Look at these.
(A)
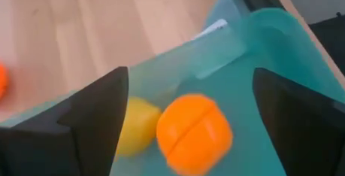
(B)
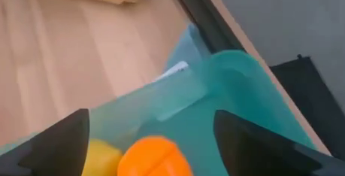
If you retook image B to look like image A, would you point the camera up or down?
down

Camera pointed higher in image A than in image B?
no

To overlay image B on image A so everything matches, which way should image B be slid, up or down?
up

